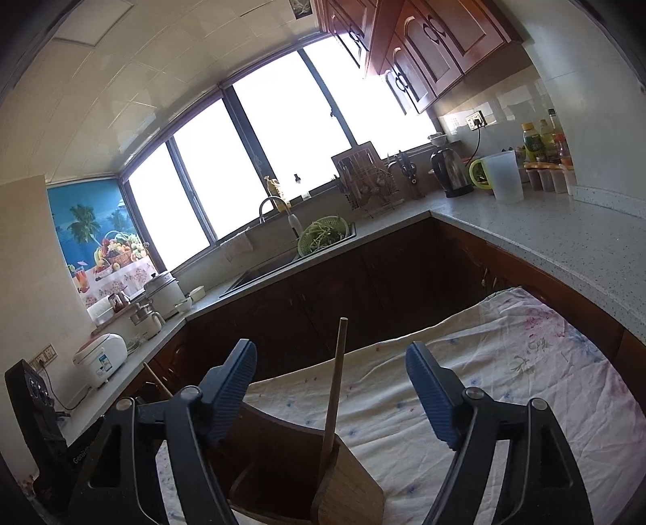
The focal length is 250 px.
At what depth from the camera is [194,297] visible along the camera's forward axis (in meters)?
1.539

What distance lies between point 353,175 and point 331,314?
75.6cm

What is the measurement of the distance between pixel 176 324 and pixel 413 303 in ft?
4.257

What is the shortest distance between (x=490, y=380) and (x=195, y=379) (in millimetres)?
1375

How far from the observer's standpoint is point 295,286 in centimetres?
114.5

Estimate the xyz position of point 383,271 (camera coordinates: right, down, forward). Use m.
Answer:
(0.246, -0.027, 1.088)

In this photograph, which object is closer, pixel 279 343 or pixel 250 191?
pixel 279 343

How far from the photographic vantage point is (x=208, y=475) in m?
0.043

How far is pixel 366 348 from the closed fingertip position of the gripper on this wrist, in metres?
0.285

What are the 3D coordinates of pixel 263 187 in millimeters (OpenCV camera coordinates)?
(-477, -663, 1707)

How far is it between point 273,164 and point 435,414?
6.040 ft

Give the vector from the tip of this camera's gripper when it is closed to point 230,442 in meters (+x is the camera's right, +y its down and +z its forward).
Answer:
(-0.089, 0.113, 0.047)

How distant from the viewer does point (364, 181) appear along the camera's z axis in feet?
4.258

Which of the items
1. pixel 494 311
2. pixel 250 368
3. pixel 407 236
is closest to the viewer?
pixel 250 368

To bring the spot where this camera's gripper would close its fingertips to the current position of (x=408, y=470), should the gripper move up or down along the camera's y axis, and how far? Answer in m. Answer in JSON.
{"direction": "down", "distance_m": 0.173}

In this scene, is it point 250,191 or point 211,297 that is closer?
point 211,297

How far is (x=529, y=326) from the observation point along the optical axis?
0.271m

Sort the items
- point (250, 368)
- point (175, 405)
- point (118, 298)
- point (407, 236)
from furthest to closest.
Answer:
point (118, 298), point (407, 236), point (250, 368), point (175, 405)

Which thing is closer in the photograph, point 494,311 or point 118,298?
point 494,311

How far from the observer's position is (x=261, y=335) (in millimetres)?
1262

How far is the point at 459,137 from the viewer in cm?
128.5

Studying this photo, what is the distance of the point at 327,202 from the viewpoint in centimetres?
152.7

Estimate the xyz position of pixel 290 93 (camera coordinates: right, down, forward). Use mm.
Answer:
(-275, -1350, 1453)

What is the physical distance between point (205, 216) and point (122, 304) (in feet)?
3.184

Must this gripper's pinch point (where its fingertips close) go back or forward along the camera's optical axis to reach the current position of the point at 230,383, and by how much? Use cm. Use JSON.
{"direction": "back", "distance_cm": 4.3}

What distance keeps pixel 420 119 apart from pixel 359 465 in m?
1.903

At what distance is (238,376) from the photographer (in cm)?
9.4
